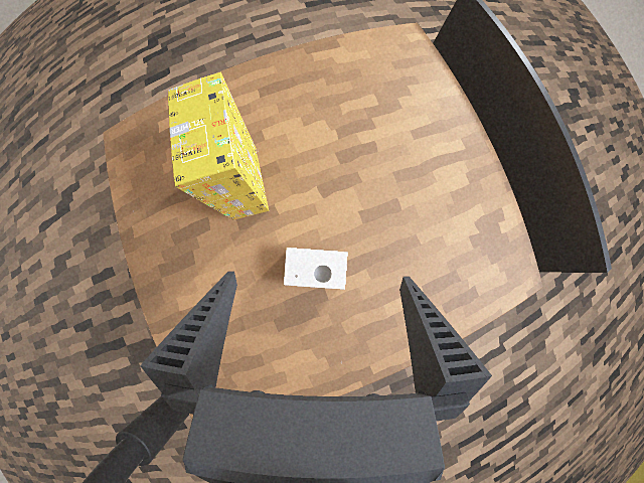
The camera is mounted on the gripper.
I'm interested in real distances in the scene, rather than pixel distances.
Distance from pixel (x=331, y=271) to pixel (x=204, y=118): 25.9 centimetres
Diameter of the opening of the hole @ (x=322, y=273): 2.5 centimetres
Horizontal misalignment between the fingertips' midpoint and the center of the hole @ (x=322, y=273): 1.4 centimetres
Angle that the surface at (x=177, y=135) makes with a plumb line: 90°
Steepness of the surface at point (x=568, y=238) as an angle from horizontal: 90°
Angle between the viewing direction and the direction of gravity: 5°
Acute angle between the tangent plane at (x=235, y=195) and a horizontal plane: 90°
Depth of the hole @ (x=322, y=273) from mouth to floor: 2.2 centimetres
